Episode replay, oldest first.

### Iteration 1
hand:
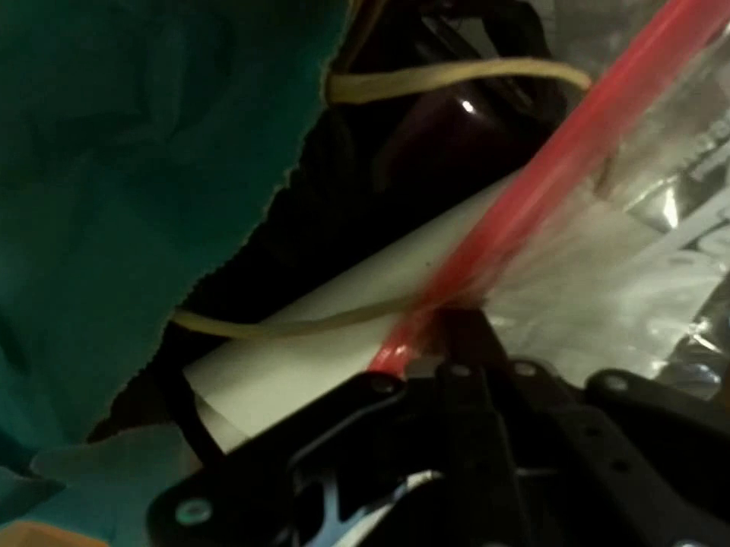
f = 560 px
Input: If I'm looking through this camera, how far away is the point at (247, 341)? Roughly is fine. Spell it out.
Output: seventeen centimetres

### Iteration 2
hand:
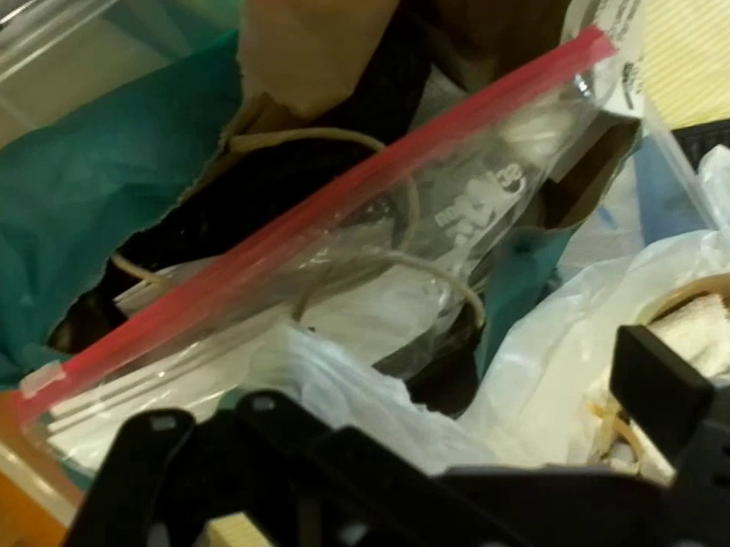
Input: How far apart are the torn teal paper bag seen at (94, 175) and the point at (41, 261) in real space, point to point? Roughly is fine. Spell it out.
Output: five centimetres
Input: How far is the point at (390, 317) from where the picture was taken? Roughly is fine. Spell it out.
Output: twenty-three centimetres
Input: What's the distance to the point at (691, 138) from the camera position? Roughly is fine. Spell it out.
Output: fifty-five centimetres
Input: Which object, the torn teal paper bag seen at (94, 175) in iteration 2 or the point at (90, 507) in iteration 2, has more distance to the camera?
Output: the torn teal paper bag seen at (94, 175) in iteration 2
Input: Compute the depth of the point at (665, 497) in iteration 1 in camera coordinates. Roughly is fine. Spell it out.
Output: eight centimetres
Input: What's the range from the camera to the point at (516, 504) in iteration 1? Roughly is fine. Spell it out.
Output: eight centimetres
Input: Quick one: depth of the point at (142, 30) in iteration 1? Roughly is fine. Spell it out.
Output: eighteen centimetres
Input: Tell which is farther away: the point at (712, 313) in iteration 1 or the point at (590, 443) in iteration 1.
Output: the point at (712, 313) in iteration 1
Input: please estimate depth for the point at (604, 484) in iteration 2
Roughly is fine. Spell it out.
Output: nine centimetres
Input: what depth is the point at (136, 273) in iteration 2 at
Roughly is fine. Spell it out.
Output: twenty-five centimetres
